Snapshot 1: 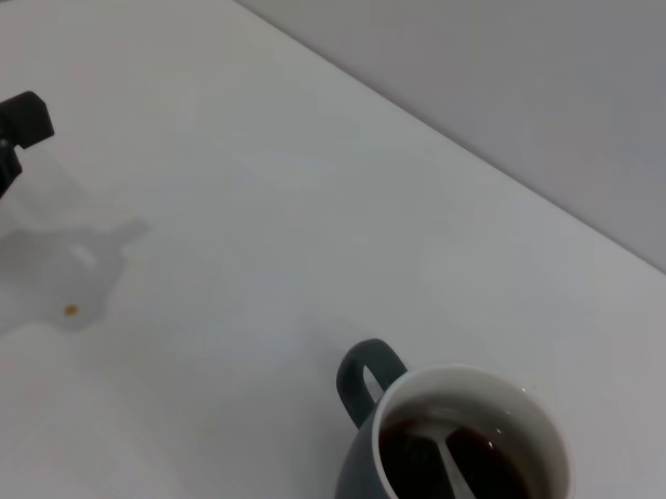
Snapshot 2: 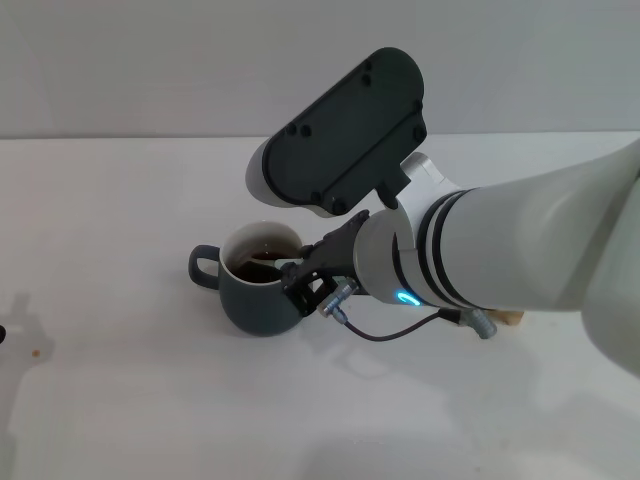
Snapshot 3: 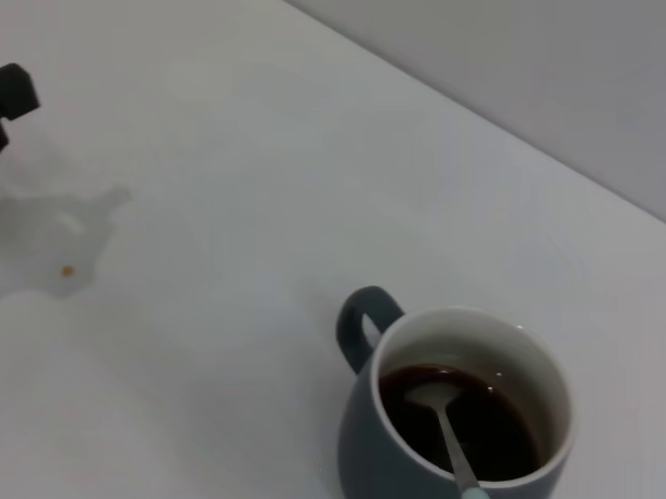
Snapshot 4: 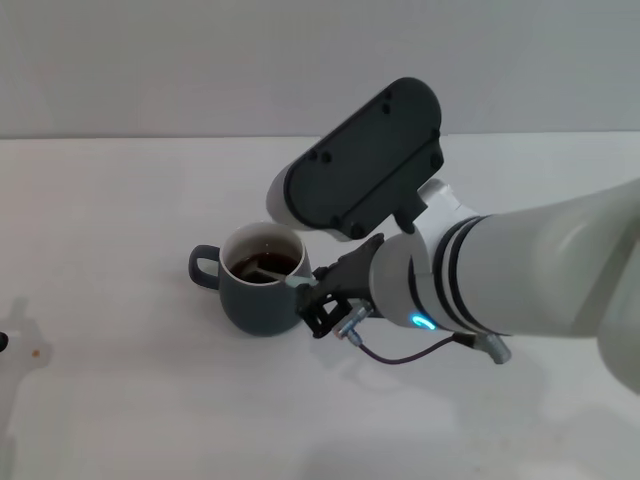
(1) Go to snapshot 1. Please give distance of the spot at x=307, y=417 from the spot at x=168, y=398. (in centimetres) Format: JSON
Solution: {"estimate_cm": 7.2}
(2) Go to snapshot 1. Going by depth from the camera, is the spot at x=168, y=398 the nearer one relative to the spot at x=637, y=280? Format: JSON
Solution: {"estimate": true}
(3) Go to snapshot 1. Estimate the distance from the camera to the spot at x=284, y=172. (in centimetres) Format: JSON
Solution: {"estimate_cm": 47.3}
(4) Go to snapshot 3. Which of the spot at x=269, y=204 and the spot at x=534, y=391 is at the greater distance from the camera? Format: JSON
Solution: {"estimate": "spot at x=269, y=204"}
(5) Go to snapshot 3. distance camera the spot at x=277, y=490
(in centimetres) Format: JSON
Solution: {"estimate_cm": 30.1}
